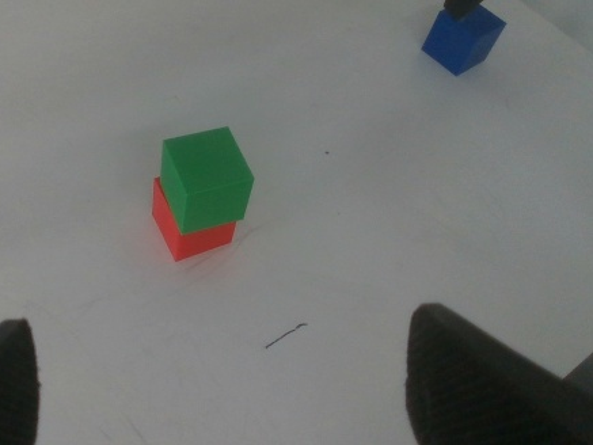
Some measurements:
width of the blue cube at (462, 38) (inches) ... 2.5
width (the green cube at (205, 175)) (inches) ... 2.5
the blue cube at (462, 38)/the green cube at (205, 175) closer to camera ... green cube
